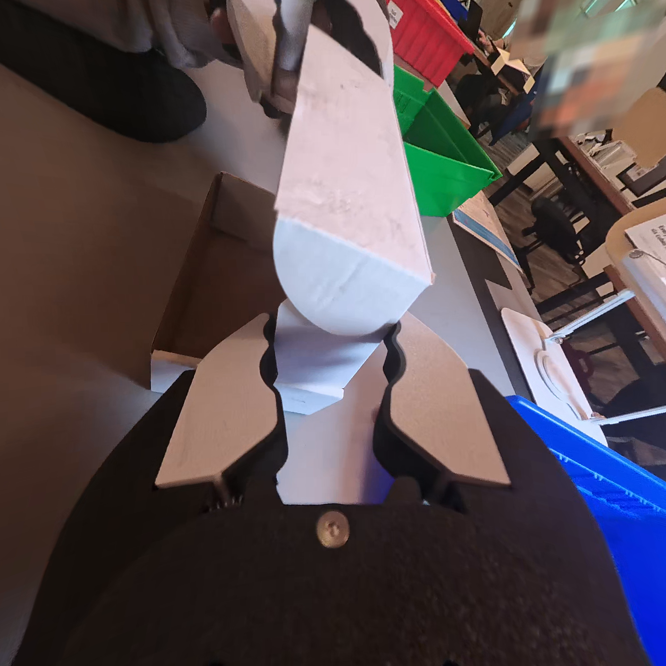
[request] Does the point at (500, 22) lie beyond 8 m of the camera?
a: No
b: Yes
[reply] a
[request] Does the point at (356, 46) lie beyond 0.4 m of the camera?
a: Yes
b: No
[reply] b
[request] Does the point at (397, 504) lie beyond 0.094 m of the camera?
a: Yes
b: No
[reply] b
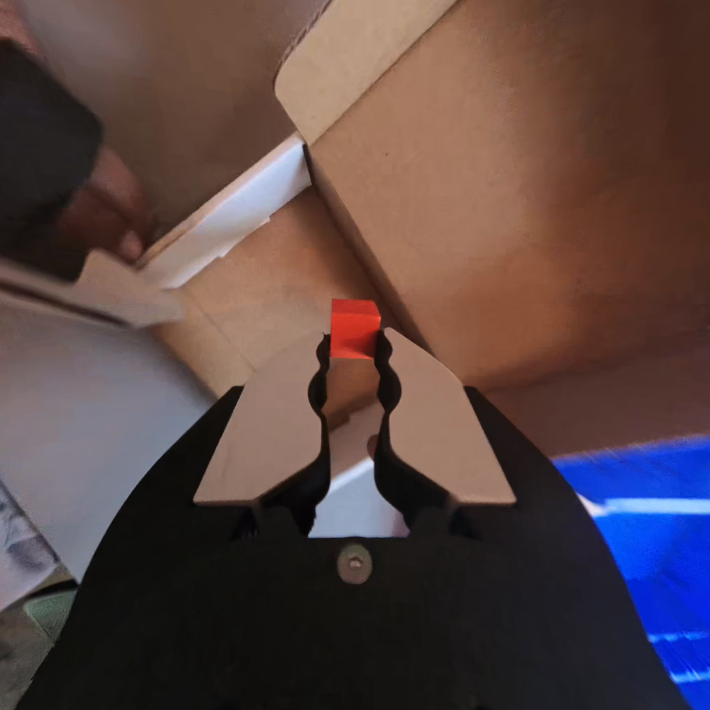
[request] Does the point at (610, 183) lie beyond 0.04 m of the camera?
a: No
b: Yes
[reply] b
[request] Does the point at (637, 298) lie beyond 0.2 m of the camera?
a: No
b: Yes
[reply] a
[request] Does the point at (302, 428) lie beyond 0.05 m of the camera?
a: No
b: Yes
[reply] b
